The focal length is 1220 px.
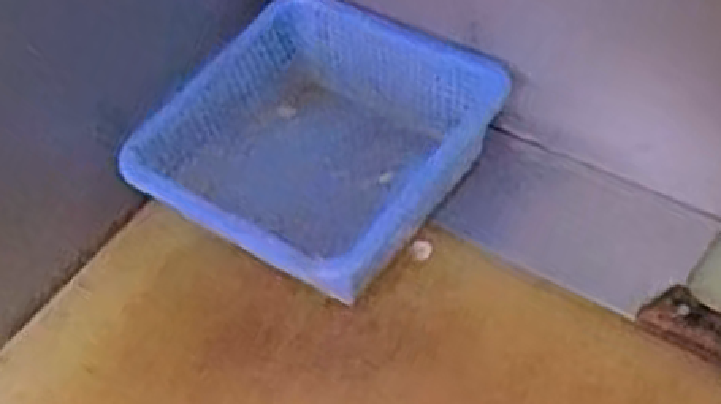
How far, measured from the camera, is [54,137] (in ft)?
2.265

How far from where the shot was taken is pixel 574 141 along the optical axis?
0.701 metres

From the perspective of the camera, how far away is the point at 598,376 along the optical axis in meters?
0.645

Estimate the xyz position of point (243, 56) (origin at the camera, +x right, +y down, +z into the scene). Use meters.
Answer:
(-0.070, -0.086, 0.734)

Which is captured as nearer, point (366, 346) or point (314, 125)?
point (366, 346)

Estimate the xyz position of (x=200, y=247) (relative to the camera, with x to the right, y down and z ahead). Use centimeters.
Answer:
(-9.6, 2.8, 73.2)

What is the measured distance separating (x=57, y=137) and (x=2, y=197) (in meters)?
0.046

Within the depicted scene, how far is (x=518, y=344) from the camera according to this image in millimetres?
664

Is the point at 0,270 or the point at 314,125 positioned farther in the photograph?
the point at 314,125

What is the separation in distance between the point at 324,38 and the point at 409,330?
19.5cm

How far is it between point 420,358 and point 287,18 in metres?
0.224

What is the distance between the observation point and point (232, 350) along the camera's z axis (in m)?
0.686

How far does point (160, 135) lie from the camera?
2.345ft

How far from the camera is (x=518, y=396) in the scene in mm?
647

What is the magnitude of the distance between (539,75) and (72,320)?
304 millimetres

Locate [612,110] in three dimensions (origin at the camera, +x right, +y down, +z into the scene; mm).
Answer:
(139, -50, 675)

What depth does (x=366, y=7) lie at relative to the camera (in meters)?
0.756

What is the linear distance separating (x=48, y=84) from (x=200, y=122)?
0.096m

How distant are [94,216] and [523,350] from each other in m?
0.270

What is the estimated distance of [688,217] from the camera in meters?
0.677
